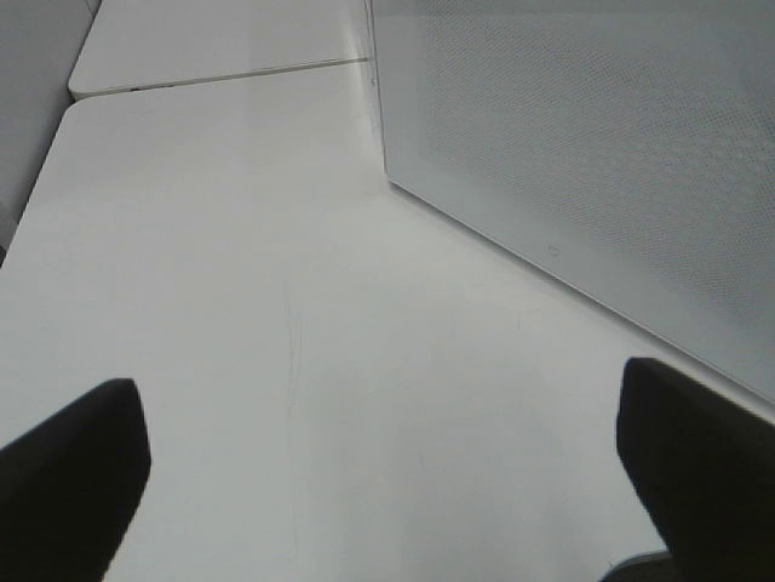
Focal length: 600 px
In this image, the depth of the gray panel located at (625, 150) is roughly 34.3 centimeters.
